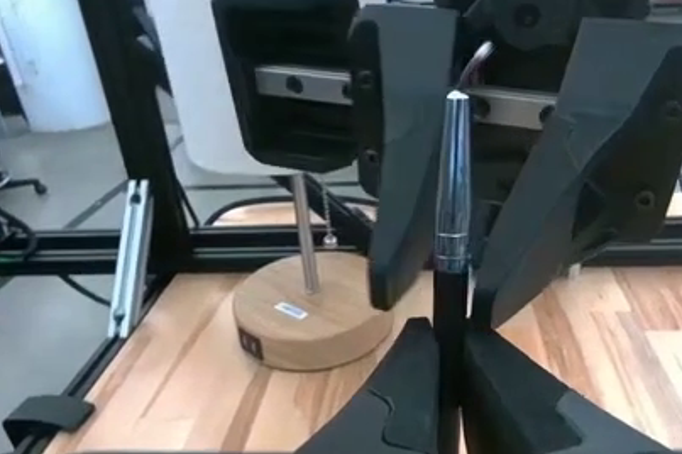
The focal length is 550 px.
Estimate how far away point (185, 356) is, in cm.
46.4
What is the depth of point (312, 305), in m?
0.47
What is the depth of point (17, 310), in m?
2.10
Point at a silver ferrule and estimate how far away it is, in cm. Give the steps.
Position in the image: (454, 170)
Edge pixels: (450, 272), (460, 92)
Size in pixels = sqrt((460 - 450)^2 + (272 - 92)^2) = 180 px
True size: about 3.2 cm
Distance from the camera = focal length * true size / size in pixels = 550 * 3.2 / 180 = 9.8 cm
